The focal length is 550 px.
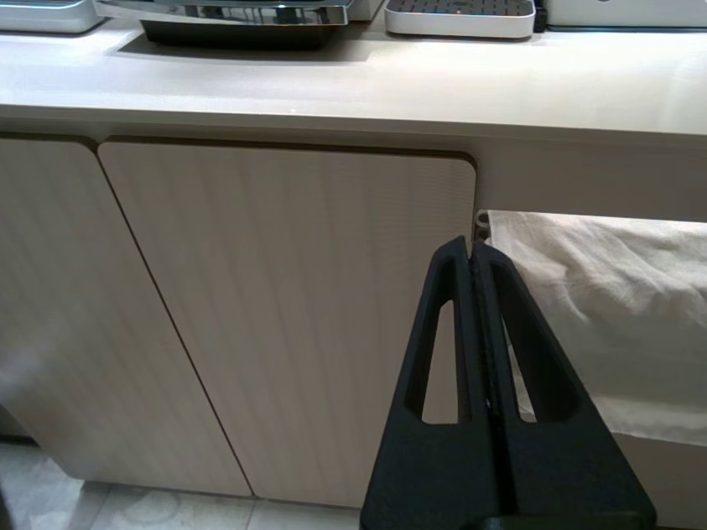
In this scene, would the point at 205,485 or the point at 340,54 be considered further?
the point at 205,485

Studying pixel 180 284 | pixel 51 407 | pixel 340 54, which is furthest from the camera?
pixel 51 407

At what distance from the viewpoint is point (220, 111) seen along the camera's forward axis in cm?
57.2

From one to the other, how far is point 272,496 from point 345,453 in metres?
0.276

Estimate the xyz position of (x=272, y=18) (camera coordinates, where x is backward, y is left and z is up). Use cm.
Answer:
(-64.3, 8.9, 27.9)

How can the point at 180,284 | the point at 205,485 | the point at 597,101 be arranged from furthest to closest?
the point at 205,485 → the point at 180,284 → the point at 597,101

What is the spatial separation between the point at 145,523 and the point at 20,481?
13.61 inches

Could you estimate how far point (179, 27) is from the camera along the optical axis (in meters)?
0.700

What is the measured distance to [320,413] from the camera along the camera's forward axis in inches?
35.85

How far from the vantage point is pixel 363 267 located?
0.669 metres

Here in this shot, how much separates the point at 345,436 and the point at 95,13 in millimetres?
727

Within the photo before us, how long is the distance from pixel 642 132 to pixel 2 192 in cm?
71.3

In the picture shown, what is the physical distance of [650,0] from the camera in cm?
66.9

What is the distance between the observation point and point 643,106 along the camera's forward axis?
1.738 ft

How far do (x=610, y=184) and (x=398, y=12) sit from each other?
0.348 metres

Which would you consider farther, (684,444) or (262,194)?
(684,444)

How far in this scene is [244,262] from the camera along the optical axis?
2.297 ft

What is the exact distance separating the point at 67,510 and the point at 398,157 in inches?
46.00

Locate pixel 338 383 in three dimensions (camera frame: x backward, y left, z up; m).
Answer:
(-0.845, 0.021, -0.182)

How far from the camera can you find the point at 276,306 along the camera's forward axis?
747 mm

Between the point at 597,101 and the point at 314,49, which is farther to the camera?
the point at 314,49

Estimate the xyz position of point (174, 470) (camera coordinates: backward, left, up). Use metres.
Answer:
(-1.158, 0.361, -0.422)

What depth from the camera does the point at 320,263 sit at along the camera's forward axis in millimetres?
678
